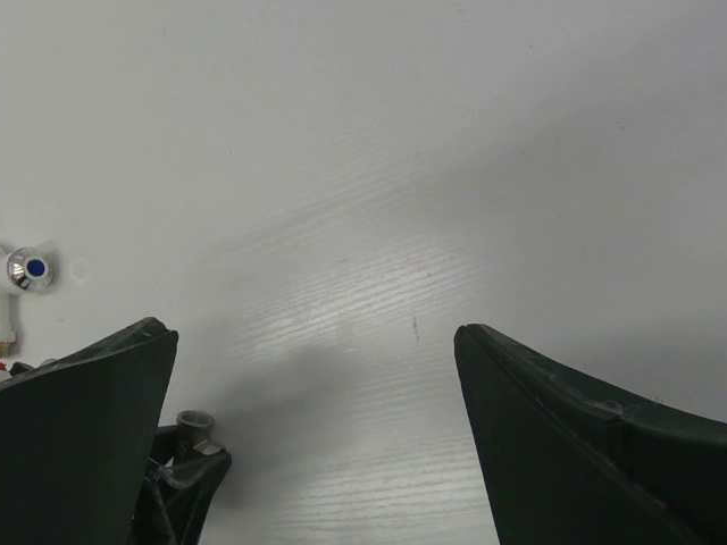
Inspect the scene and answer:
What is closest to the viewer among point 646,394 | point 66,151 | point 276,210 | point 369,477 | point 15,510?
point 15,510

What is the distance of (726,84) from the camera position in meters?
0.282

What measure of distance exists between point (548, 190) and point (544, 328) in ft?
0.270

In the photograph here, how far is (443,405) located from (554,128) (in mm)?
181

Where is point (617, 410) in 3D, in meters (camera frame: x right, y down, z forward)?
(0.041, 0.023, 0.084)

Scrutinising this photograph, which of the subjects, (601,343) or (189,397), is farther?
(189,397)

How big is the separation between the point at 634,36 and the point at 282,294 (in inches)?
10.57

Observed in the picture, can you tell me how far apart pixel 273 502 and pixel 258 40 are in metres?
0.341

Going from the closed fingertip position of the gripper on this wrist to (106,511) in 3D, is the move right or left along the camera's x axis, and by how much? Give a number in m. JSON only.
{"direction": "left", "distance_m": 0.040}

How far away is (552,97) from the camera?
1.004 feet

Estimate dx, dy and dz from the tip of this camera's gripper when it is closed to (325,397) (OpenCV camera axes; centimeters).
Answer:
(-1.0, 6.7, 18.0)

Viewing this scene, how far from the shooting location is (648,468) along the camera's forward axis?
6.7 centimetres

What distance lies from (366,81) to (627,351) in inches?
9.28

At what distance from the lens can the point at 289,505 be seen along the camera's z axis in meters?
0.329

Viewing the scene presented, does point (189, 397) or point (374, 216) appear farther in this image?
point (189, 397)

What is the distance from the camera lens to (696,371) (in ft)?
0.894

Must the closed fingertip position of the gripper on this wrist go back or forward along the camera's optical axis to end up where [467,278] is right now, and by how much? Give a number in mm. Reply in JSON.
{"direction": "forward", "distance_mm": 161}

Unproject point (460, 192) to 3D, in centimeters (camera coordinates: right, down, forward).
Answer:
(6.1, -5.1, 31.6)

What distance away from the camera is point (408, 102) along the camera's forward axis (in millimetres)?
332

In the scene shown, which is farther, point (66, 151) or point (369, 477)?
point (66, 151)

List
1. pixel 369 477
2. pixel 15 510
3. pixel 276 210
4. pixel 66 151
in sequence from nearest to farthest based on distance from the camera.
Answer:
pixel 15 510
pixel 369 477
pixel 276 210
pixel 66 151

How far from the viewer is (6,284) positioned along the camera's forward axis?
0.385 m

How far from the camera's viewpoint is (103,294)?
1.284ft

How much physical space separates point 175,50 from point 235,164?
12.2 centimetres

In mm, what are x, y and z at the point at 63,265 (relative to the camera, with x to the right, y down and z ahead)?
(-264, -7, 408)

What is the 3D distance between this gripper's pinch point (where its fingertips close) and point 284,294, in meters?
0.199

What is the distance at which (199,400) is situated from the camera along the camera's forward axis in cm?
35.6
